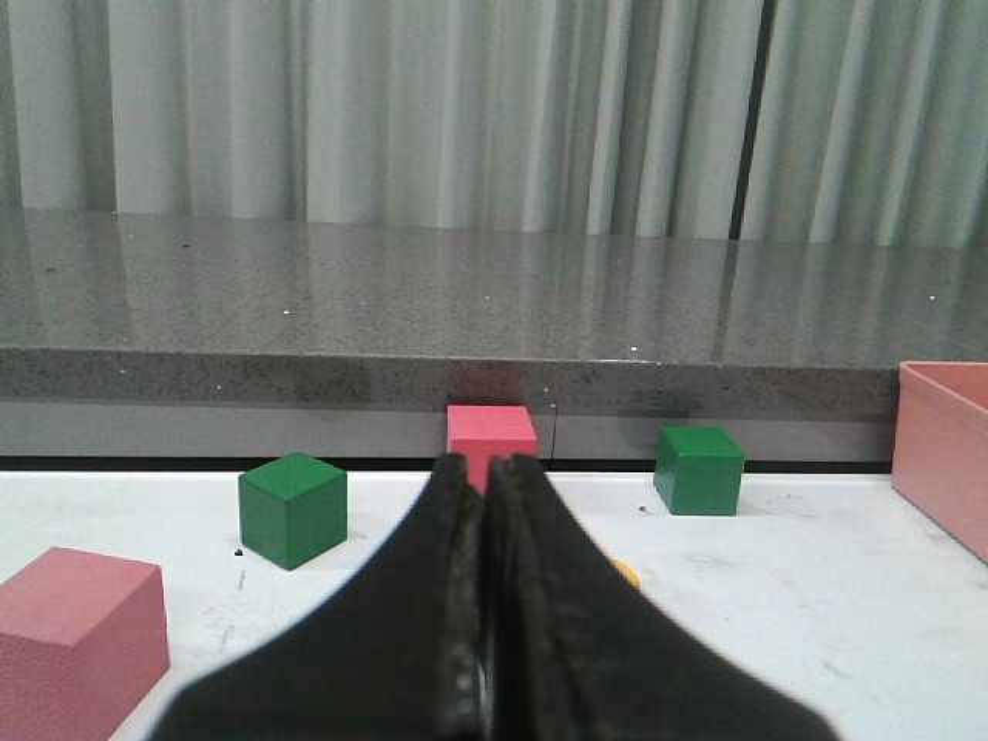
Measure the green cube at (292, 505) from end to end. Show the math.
Real span ≈ 7.2 cm
Endpoints: (292, 454), (292, 568)
Apparent span = 568 - 454 = 114 px
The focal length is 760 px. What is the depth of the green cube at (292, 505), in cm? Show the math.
Distance from the camera = focal length × real span / apparent span = 760 × 7.2 / 114 = 48.0 cm
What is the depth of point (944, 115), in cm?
122.6
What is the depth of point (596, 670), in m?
0.064
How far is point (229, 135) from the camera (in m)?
1.108
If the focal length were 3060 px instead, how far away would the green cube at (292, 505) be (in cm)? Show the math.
Distance from the camera = focal length × real span / apparent span = 3060 × 7.2 / 114 = 193.3 cm
